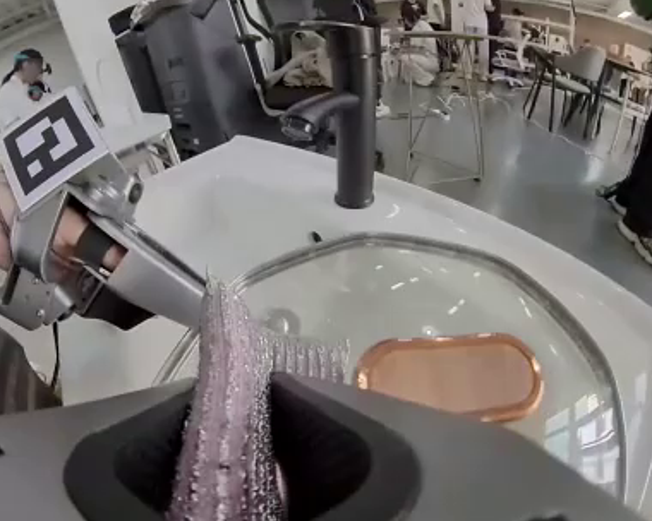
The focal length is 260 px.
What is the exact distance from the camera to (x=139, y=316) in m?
0.167

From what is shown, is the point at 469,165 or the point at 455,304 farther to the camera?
the point at 469,165

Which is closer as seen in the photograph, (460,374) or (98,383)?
(460,374)

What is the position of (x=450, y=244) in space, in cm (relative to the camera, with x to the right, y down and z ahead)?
(11.0, -1.3, 23.0)

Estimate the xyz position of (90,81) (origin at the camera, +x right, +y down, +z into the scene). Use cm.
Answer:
(-123.8, -101.5, 84.1)

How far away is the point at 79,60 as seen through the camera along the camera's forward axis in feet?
2.428

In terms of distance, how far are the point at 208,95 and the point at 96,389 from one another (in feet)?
4.439

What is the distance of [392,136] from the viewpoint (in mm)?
1683

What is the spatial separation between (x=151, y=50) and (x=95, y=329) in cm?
162.6

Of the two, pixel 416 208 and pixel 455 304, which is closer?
pixel 455 304

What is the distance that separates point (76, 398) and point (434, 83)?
151.97 inches

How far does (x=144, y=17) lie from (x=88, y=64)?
0.426 metres

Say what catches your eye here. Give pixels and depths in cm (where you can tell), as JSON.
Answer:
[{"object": "purple-silver scrubbing cloth", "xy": [223, 484]}, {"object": "lid", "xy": [472, 297], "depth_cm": 20.5}]

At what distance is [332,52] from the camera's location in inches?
7.53

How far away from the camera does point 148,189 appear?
0.372 meters

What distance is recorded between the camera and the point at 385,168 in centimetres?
138.5

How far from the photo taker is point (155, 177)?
0.405m

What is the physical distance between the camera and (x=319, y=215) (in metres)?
0.292
